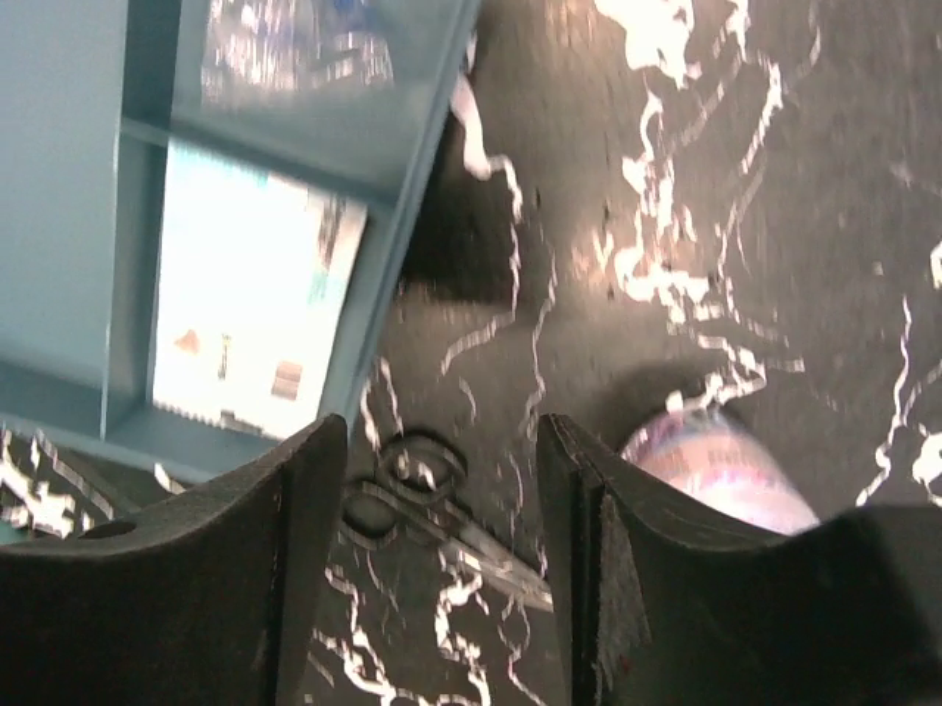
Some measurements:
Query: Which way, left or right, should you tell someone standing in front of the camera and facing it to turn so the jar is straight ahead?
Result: left
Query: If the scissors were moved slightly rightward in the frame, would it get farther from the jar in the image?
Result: no
